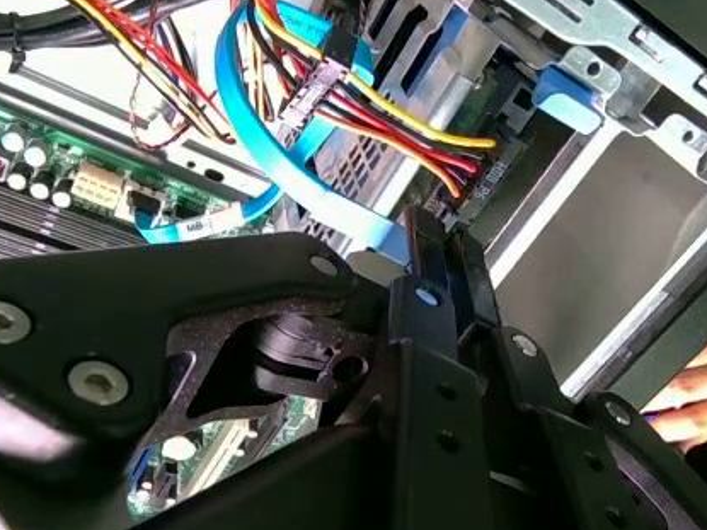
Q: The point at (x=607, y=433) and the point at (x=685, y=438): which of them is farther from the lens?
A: point at (x=685, y=438)
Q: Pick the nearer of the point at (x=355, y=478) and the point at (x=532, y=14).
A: point at (x=355, y=478)
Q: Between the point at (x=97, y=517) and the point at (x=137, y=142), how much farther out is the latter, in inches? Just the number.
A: 9.2
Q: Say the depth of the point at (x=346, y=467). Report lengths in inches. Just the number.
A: 3.2
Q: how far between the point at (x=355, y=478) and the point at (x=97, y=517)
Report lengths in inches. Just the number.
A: 1.2
